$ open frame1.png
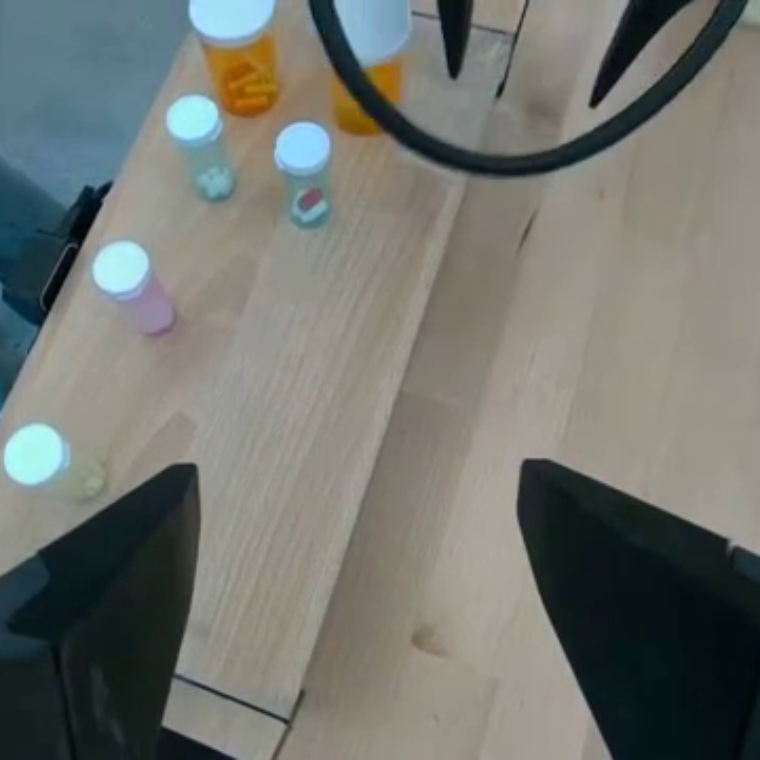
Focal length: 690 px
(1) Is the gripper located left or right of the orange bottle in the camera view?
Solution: right
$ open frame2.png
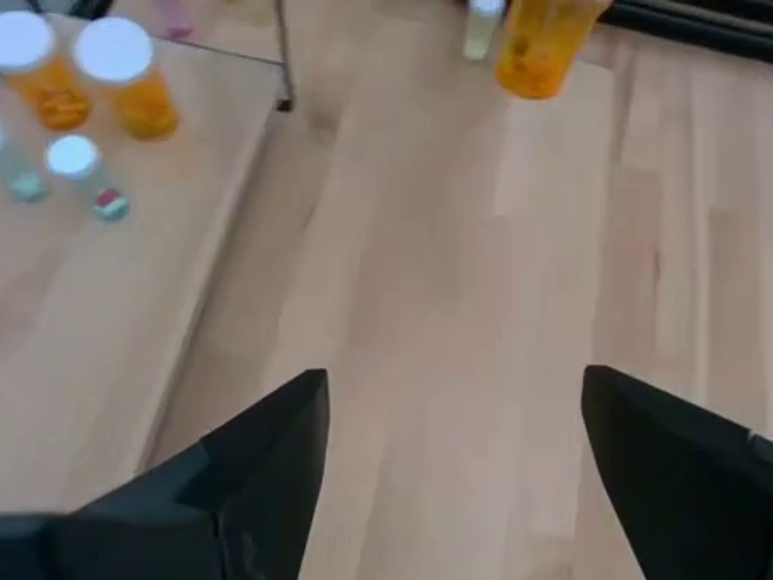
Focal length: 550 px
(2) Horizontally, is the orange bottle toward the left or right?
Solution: left
